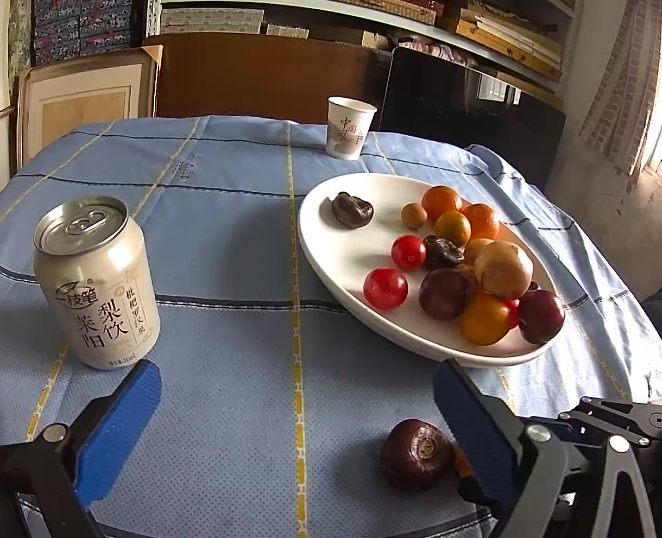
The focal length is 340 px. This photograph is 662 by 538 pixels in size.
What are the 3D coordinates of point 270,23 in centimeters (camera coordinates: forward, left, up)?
(103.6, 20.9, 96.3)

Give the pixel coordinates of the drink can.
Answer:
(98, 282)

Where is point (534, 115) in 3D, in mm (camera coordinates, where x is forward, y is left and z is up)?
(1218, -958, 699)

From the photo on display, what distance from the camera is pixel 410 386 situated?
0.207 metres

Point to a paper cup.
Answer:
[351,127]

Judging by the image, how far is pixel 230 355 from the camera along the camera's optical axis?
199 mm

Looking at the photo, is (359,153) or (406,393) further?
(359,153)

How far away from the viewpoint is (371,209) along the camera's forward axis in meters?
0.321

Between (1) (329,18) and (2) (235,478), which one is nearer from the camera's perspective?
(2) (235,478)

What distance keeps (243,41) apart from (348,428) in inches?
50.24

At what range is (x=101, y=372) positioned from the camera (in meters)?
0.162

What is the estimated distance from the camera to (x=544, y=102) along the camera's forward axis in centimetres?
118.5

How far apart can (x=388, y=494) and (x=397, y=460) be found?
24mm

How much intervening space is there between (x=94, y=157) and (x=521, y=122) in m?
1.571

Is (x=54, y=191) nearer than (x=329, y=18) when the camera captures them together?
Yes

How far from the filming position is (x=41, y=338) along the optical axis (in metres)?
0.161

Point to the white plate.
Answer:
(345, 249)

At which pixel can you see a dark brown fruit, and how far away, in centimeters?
[417,454], 15.2 centimeters

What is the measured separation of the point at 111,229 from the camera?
0.438ft

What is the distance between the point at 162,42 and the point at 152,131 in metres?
0.839

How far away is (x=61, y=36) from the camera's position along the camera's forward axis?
778 mm
